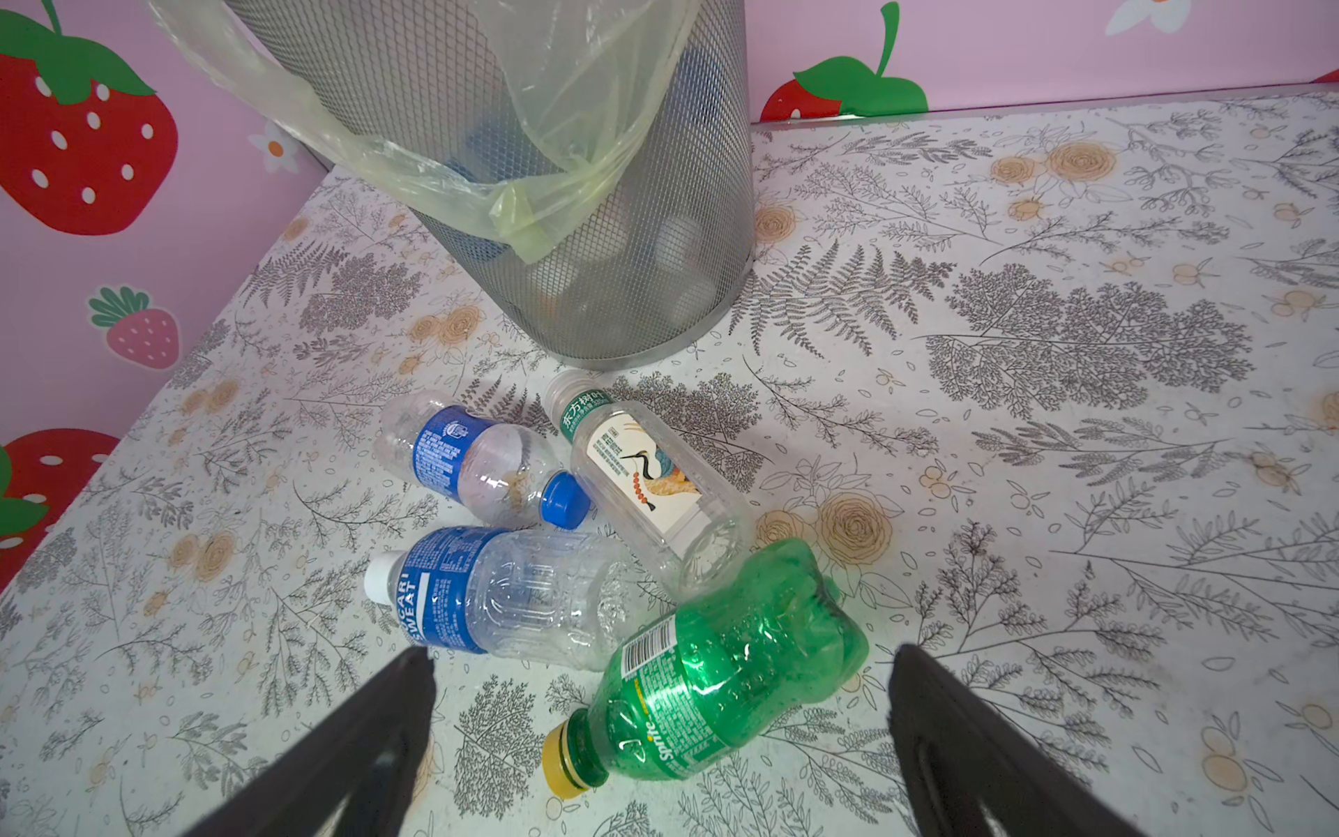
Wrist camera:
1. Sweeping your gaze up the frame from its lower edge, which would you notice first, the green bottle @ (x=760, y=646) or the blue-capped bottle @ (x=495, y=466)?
the green bottle
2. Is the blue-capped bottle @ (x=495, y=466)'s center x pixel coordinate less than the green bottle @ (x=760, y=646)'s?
yes
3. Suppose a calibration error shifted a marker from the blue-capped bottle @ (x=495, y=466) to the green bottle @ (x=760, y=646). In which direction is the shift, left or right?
right
